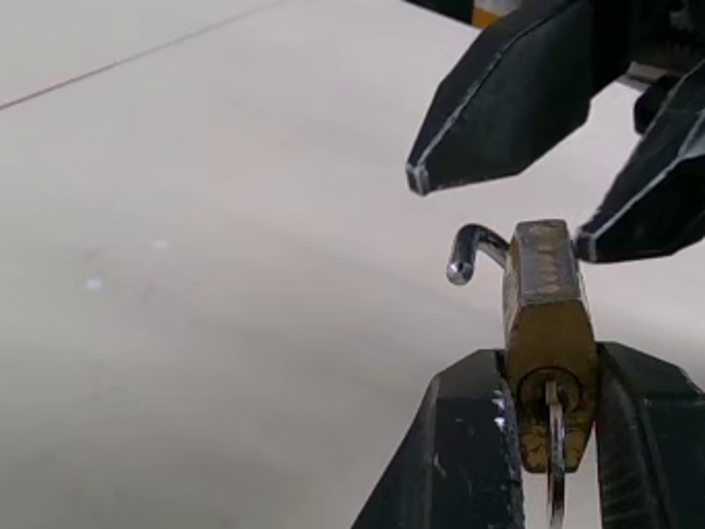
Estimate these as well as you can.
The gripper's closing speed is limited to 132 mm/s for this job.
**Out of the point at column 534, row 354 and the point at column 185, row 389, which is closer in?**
The point at column 534, row 354

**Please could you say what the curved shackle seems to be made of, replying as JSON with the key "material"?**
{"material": "metal"}

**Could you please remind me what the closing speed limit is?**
132 mm/s

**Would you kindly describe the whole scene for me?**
Two dark, angular grippers are seen close up over a pale, smooth surface. The lower one holds an open padlock with a key in its keyhole, while the fingers of the other reach in from the upper right. A thin reddish line crosses the surface at the upper left.

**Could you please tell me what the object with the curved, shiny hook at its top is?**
It is an open padlock with a key in it.

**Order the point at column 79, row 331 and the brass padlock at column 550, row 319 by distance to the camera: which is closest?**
The brass padlock at column 550, row 319

